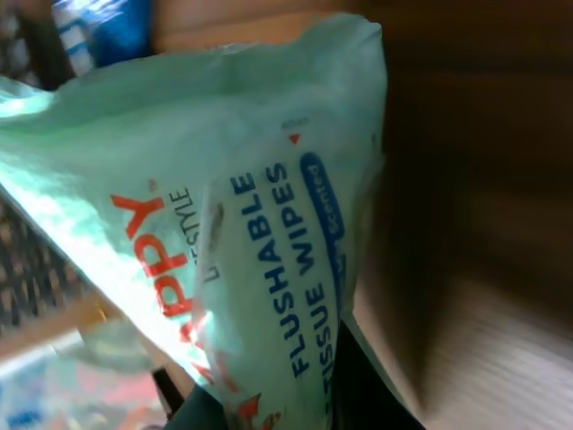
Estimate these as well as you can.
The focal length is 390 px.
**Please report the distance between the lens and the wipes pack near x=221, y=227. In centimeters, please. Digits only.**
7.1

**How far is pixel x=339, y=323 from me, looking through this camera (centimeters)? Digits only.**
7.8

**Which is closer: pixel x=531, y=277, pixel x=377, y=253?**
pixel x=531, y=277

**Pixel x=549, y=269 or pixel x=413, y=215, which one's closer?**
pixel x=549, y=269

